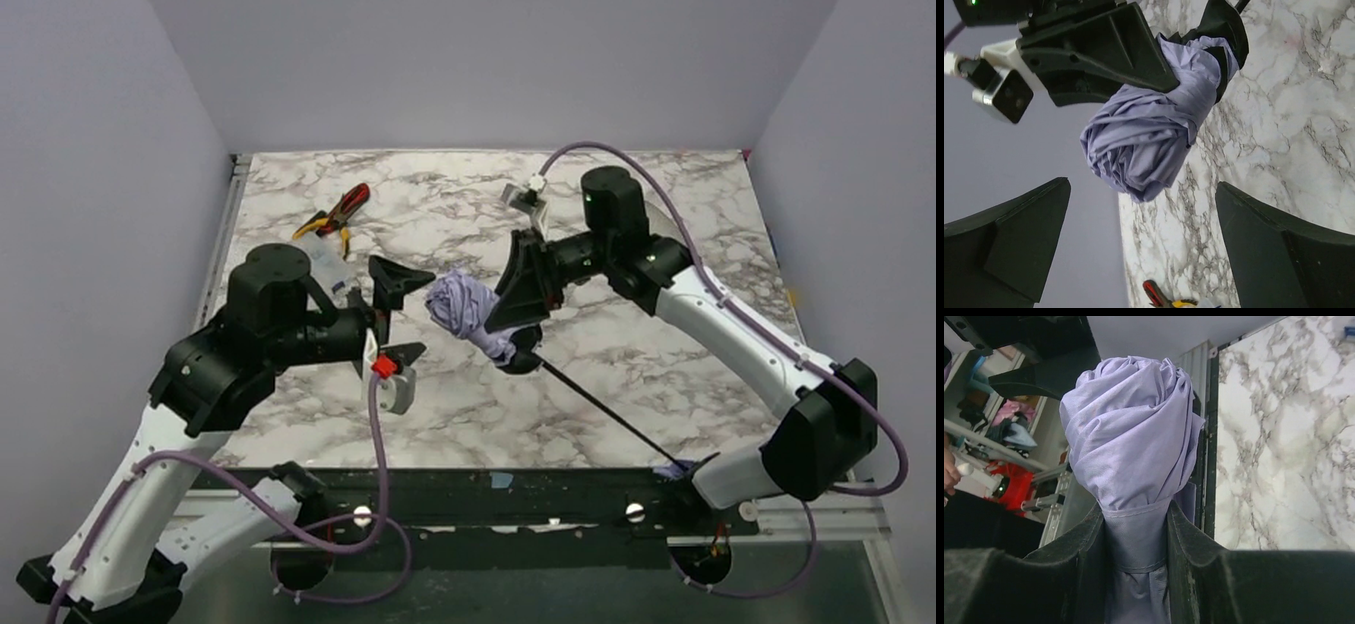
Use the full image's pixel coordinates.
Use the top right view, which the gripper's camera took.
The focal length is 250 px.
the canopy at (1149,141) z-depth: 16.1 cm.
estimated depth of the point at (1205,161): 55.6 cm.
camera-nearest of the point at (1249,81) and the point at (1083,275): The point at (1249,81).
the point at (1150,298) distance from viewpoint: 64.4 cm.
